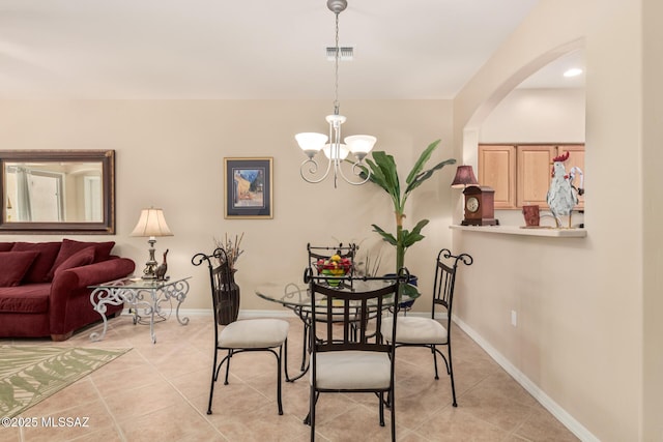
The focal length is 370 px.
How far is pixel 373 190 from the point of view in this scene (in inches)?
175

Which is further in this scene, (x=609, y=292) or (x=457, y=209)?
(x=457, y=209)

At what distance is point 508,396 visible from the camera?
8.25 feet

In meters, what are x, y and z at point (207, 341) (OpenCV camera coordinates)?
(-1.22, 1.19, 3.64)

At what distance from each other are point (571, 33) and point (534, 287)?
1.60 metres

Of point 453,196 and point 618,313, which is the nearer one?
point 618,313

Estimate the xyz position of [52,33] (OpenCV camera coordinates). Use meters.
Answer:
(-2.21, -1.49, 2.93)

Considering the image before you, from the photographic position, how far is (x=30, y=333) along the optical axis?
3510 mm

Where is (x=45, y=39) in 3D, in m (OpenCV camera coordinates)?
(-2.35, -1.49, 3.03)

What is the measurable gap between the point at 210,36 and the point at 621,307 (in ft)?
10.7

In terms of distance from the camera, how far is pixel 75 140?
4.54 meters

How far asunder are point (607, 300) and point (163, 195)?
14.5ft

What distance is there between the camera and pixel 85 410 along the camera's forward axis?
2328mm

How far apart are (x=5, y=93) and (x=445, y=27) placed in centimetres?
494

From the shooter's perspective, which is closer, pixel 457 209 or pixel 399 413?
pixel 399 413

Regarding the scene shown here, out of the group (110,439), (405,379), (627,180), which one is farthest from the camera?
(405,379)

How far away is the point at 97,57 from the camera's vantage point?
3.37m

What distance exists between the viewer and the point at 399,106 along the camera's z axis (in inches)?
176

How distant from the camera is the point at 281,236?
14.8 ft

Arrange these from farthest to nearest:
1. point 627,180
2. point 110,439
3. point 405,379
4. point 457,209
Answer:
point 457,209 > point 405,379 > point 110,439 > point 627,180

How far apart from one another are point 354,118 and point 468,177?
5.05 ft

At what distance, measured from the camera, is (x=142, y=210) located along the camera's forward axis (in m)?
4.45

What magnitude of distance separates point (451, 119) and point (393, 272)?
1.97 metres
